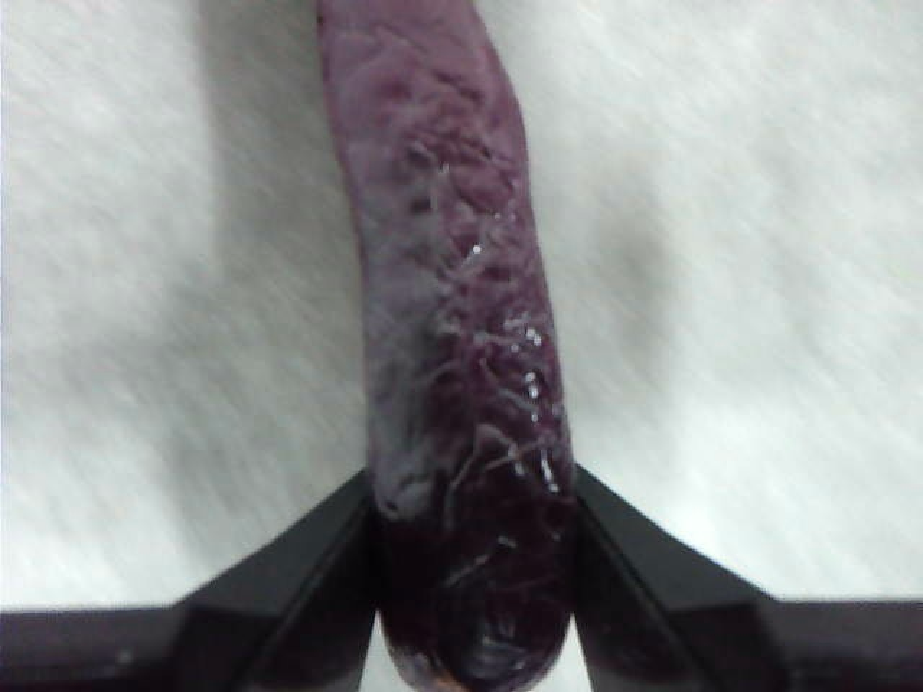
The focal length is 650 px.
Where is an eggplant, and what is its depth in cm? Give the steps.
Position in the image: (455, 346)
Edge pixels: (365, 352), (554, 331)
Size in pixels = sqrt((554 - 365)**2 + (352 - 331)**2) = 190 px
Actual size ~ 3.1 cm
Distance from the camera = focal length * actual size / size in pixels = 650 * 3.1 / 190 = 10.6 cm
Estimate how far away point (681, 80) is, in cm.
14.8
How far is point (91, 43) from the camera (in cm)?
13.9
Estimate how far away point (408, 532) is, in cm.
9.7
